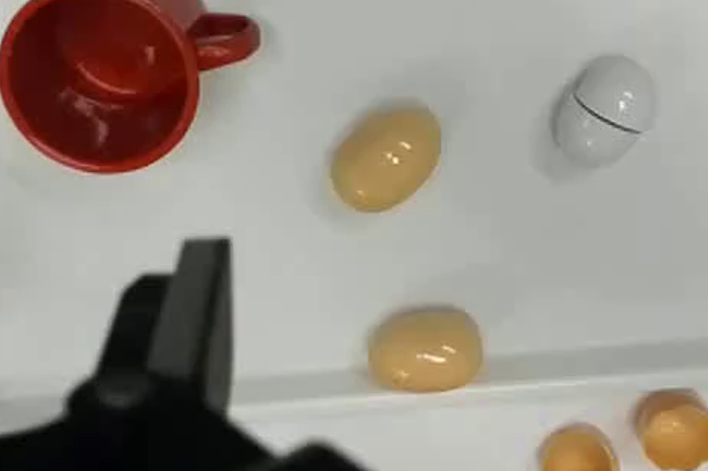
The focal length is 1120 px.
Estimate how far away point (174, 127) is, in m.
0.52
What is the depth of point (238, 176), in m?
0.61
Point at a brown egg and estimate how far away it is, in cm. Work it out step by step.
Location: (423, 349)
Edge pixels: (370, 349), (481, 349)
Apparent span = 481 − 370 = 111 px
Real span ≈ 6.3 cm
Depth = focal length × real span ÷ apparent span = 1120 × 6.3 ÷ 111 = 63.6 cm
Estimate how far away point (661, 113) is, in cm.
58.3
